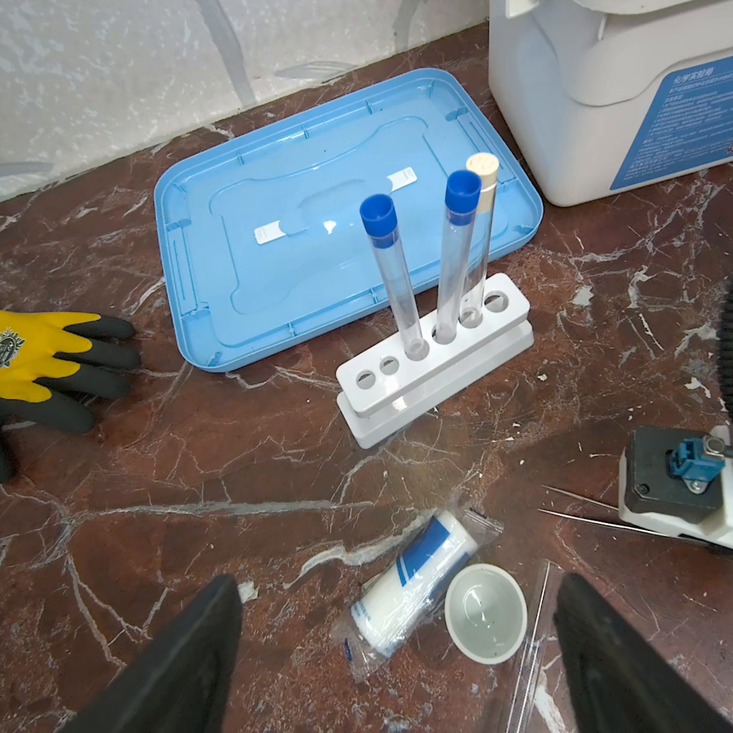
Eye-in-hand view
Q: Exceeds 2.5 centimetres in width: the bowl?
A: yes
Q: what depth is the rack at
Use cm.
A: 28.6 centimetres
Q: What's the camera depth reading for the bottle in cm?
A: 24.5 centimetres
